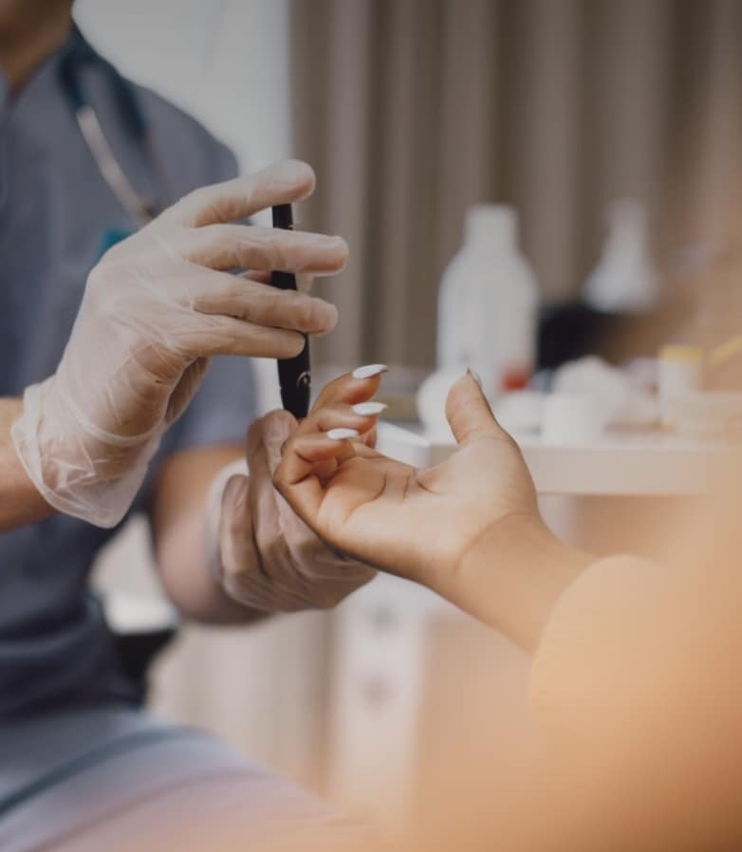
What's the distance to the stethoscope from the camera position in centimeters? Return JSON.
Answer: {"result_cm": 112.2}
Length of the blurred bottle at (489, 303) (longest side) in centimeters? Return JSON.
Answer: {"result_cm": 15.0}
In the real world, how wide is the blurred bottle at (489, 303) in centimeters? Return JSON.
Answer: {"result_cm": 7.6}
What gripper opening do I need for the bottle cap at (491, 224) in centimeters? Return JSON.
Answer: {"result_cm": 4.2}
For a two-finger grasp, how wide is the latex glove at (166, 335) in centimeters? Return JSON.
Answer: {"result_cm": 10.2}
